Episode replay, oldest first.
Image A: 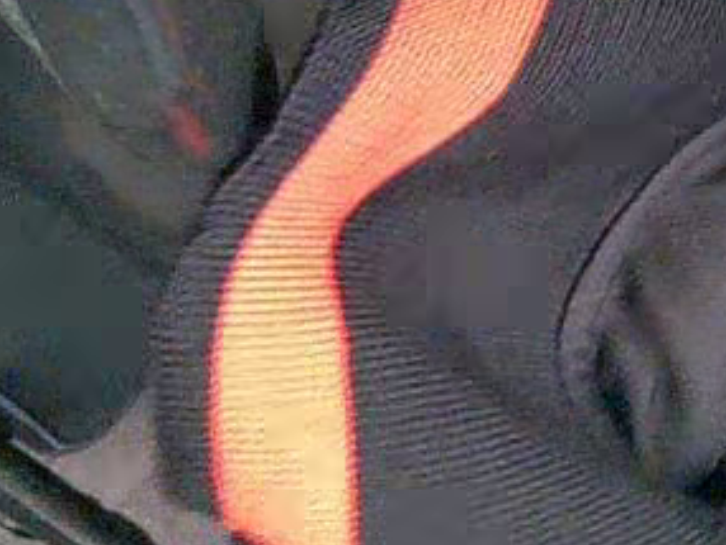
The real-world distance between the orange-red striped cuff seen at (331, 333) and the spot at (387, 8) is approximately 3cm.
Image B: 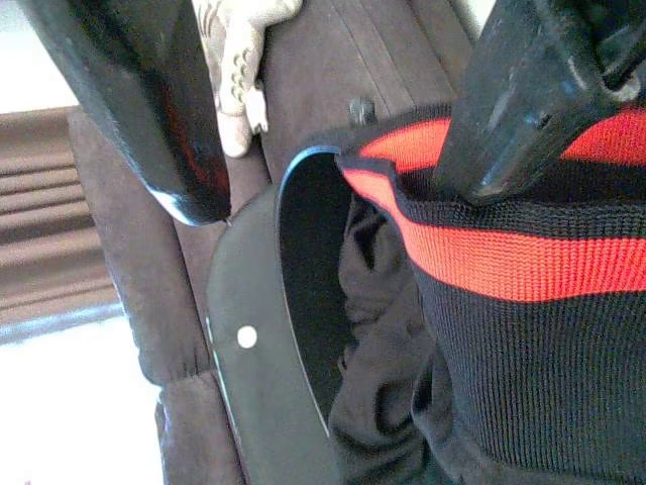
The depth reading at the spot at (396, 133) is 13cm.
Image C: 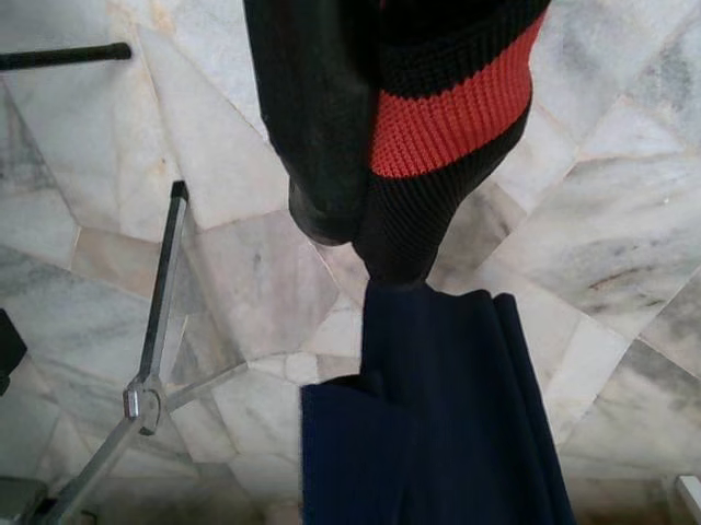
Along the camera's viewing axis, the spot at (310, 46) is 6cm out.
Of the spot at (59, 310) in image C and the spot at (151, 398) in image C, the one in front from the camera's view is the spot at (151, 398) in image C.
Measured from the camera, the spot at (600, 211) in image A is 11cm away.
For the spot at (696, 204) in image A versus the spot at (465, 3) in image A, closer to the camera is the spot at (465, 3) in image A.
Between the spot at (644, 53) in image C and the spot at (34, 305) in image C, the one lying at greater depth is the spot at (34, 305) in image C.
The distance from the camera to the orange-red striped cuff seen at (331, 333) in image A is 9cm.
